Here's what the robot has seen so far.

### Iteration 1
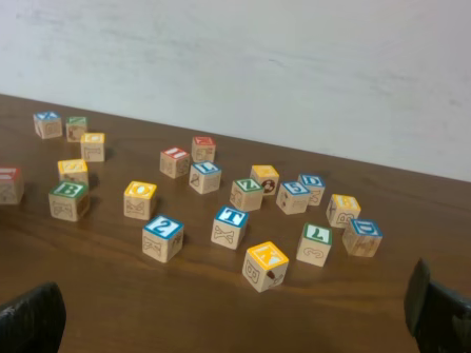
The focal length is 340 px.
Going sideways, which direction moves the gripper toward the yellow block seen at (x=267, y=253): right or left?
right

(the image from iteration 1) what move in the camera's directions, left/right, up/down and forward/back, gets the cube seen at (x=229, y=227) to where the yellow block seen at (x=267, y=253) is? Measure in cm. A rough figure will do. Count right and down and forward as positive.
4, 2, -3


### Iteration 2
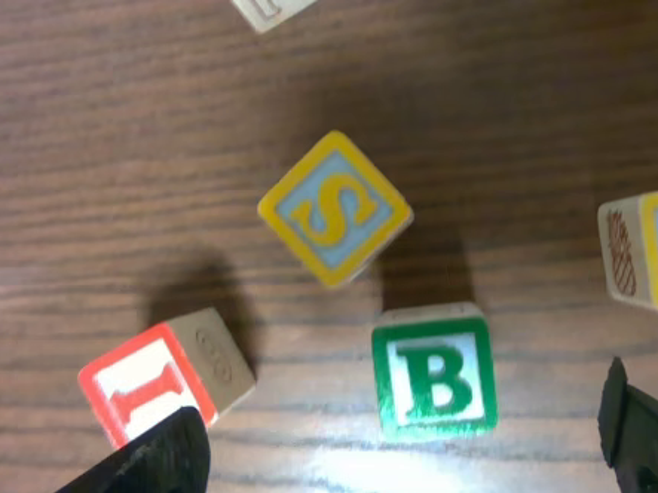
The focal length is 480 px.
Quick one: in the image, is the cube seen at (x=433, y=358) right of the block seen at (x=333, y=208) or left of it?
right

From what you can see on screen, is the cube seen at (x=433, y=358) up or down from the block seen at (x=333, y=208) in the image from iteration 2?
down

